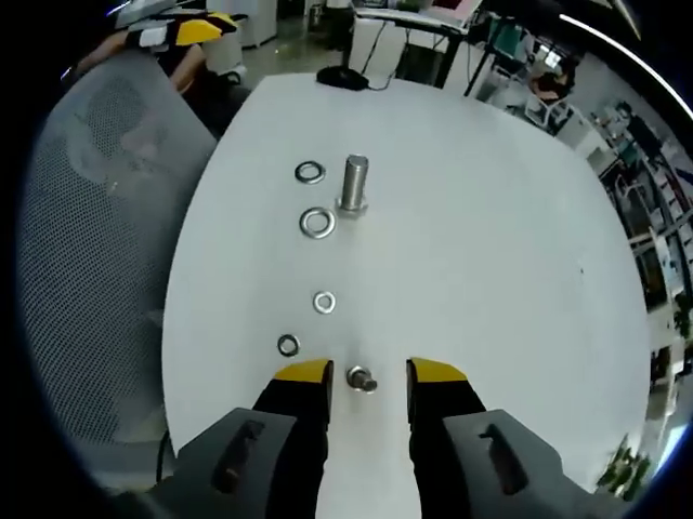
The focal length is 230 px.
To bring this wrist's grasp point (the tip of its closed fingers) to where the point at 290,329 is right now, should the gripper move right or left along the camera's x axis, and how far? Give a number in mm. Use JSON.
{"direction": "left", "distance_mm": 71}

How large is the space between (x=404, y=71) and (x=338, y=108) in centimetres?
220.5

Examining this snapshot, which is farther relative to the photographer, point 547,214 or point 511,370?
point 547,214

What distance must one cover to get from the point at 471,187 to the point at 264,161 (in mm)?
279

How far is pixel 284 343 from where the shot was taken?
0.582ft

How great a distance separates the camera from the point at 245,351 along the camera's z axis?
0.168 meters

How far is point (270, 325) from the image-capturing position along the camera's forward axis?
0.181 meters

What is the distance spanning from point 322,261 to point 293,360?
0.308 ft

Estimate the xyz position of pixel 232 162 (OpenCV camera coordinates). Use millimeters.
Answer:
(-171, -129, 251)

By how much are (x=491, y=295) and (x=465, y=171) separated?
0.186 meters

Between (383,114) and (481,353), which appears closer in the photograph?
(481,353)

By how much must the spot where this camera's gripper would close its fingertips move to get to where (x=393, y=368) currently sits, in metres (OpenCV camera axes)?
(0.017, 0.039, 0.053)

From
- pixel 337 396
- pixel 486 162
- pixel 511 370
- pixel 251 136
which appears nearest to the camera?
pixel 337 396

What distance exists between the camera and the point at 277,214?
0.226m

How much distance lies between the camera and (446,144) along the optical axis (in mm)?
318

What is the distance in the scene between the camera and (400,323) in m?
0.197

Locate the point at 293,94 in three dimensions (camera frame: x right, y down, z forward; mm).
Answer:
(-127, -311, 337)

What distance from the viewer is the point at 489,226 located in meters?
0.259

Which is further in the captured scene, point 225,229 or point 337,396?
point 225,229

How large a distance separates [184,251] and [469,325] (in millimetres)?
309

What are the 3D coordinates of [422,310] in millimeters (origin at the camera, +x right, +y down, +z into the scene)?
(57, 48, 205)

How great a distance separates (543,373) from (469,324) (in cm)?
13.8

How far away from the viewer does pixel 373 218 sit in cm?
23.8

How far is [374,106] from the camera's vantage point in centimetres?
34.0

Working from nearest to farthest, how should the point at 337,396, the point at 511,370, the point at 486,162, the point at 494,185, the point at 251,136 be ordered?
the point at 337,396, the point at 511,370, the point at 251,136, the point at 494,185, the point at 486,162

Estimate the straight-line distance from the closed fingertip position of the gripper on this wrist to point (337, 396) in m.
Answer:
0.076

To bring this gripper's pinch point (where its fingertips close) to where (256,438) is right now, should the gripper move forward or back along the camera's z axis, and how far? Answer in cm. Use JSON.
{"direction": "back", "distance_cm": 8.0}
